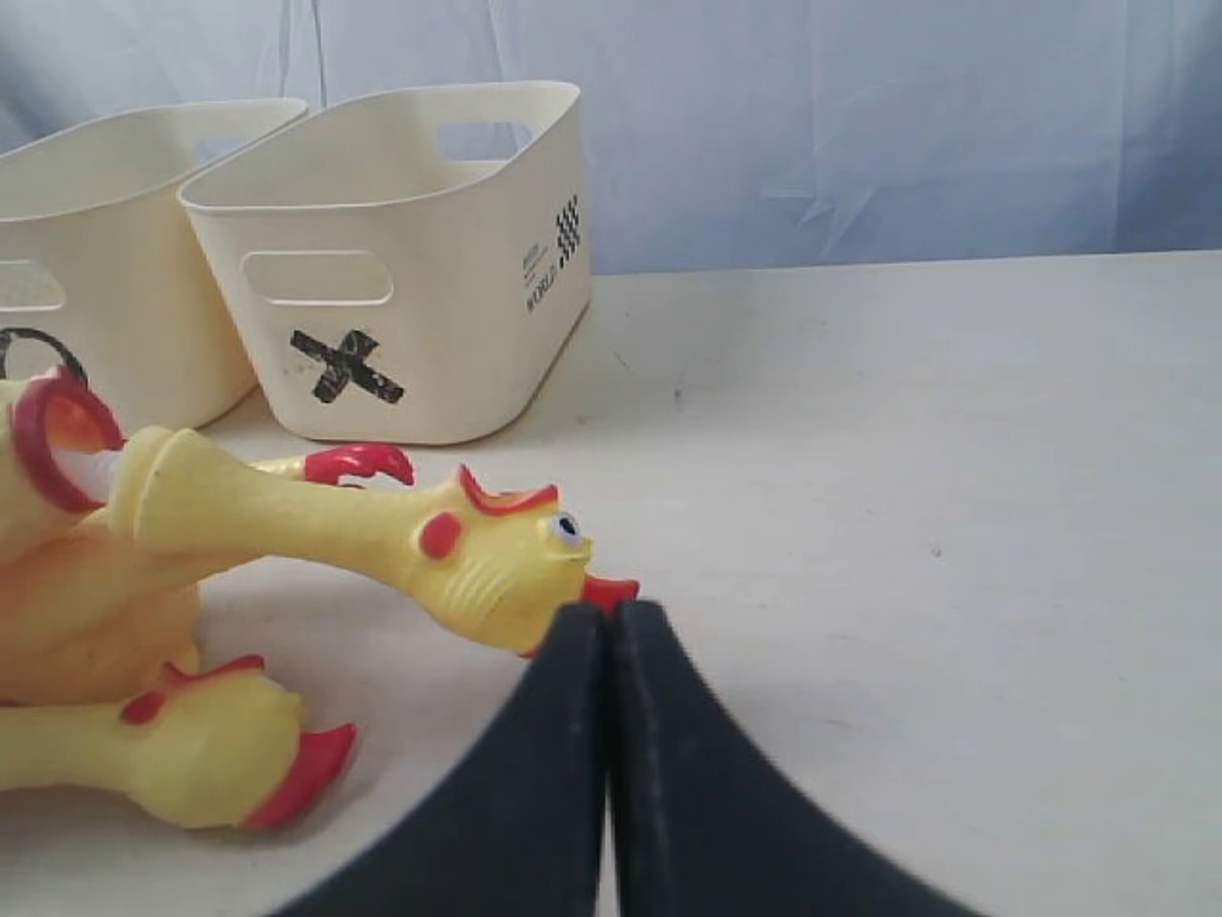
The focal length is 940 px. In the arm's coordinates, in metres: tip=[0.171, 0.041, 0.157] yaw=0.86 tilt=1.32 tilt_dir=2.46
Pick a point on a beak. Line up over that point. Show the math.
Beak: at (319, 759)
Going straight down, the gripper lands: below the image
Gap right in the image ~ -0.119 m
Gap up in the image ~ 0.123 m
Image right, in the arm's axes = (cos(yaw), sin(yaw)) = (cos(0.86), sin(0.86)) = (0.652, 0.758)
Image up, in the arm's axes = (-sin(yaw), cos(yaw)) = (-0.758, 0.652)
Move = gap right * image right + gap up * image up = -0.119 * (0.652, 0.758) + 0.123 * (-0.758, 0.652) = (-0.171, -0.010) m
New position = tip + move = (0.171, 0.041) + (-0.171, -0.010) = (0.000, 0.031) m
Distance to move = sqrt((-0.171)**2 + (-0.010)**2) = 0.171 m
Already lined up (within 0.02 m)? 0.171 >= 0.02, so no
